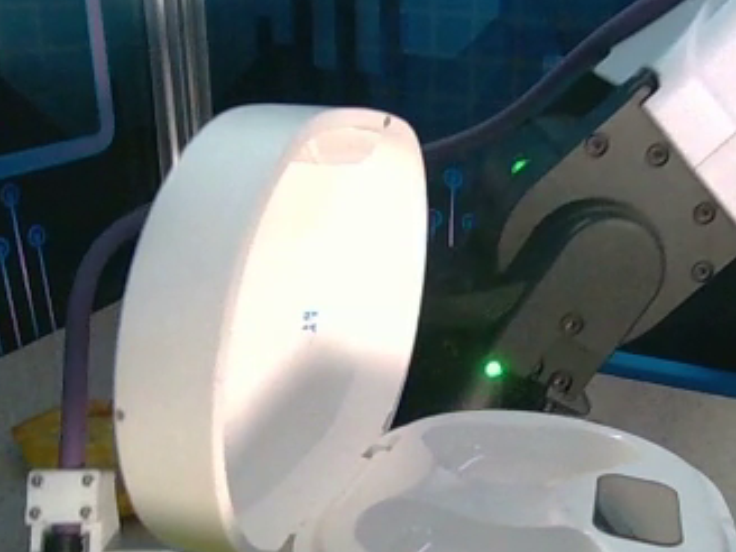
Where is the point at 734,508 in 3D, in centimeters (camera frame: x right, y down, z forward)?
(22.9, 14.6, 51.5)

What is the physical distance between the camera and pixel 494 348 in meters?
0.236

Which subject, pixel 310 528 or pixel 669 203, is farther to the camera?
pixel 669 203

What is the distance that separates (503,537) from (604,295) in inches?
6.69

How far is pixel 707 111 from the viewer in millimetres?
227

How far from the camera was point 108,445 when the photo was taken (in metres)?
0.574

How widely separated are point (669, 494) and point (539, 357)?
158 mm

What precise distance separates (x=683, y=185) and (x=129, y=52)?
0.687 metres

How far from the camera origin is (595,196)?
23.3 centimetres

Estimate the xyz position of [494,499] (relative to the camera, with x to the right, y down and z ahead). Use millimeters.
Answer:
(11, 19, 75)

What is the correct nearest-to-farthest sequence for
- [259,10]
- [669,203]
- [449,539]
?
[449,539]
[669,203]
[259,10]

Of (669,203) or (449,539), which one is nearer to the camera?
(449,539)

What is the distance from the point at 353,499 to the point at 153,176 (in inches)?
32.95

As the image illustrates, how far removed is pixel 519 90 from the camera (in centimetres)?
72.8

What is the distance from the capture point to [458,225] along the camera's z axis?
789 mm

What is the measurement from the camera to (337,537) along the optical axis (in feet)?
0.231

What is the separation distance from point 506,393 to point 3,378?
1.852ft

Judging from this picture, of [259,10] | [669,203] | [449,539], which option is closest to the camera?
[449,539]

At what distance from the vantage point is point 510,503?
0.243 feet

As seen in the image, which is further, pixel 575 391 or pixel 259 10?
pixel 259 10

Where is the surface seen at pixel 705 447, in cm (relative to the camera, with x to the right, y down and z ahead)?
(23.6, 12.0, 58.1)

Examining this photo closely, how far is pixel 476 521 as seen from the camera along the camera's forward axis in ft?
0.229

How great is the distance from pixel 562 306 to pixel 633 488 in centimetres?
15.3
